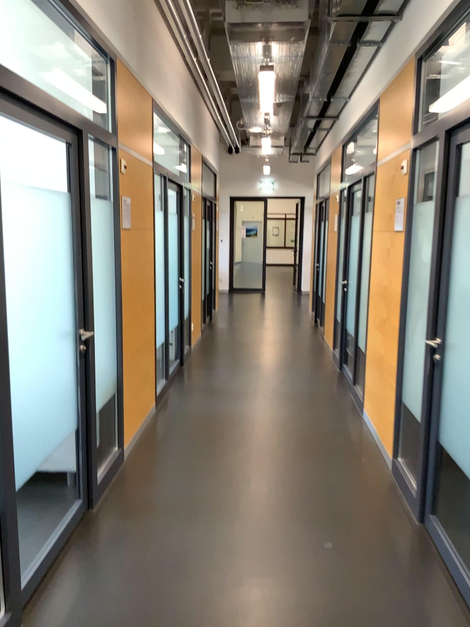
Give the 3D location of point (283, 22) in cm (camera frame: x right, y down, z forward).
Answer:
(37, -220, 403)

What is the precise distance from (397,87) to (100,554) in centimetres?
333

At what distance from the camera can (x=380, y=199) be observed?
12.8ft

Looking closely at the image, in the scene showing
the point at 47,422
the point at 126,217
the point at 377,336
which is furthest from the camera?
the point at 377,336

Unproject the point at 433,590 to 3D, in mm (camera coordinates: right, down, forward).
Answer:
(880, 1227, 2408)

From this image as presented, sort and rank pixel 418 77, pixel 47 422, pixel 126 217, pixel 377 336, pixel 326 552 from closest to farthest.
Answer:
1. pixel 326 552
2. pixel 418 77
3. pixel 47 422
4. pixel 126 217
5. pixel 377 336

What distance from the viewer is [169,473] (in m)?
3.53

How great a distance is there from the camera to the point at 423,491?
3.01 metres

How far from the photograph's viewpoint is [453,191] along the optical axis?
2.60 m

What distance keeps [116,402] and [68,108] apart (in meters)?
1.93

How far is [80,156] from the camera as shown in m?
2.69

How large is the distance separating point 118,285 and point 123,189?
2.12 ft

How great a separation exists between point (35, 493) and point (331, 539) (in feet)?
5.69

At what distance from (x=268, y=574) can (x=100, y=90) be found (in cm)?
320

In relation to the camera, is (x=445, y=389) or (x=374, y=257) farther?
(x=374, y=257)

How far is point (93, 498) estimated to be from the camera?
3085 mm

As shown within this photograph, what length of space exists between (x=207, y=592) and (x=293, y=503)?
90 centimetres

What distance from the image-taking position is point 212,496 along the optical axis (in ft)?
10.5

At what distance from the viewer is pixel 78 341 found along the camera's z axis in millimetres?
2855

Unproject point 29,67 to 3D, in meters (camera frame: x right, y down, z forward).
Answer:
(-1.34, -1.61, 3.50)

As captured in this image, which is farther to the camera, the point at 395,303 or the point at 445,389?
the point at 395,303

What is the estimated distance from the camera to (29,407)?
328 cm

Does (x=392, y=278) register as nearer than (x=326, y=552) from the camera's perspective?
No
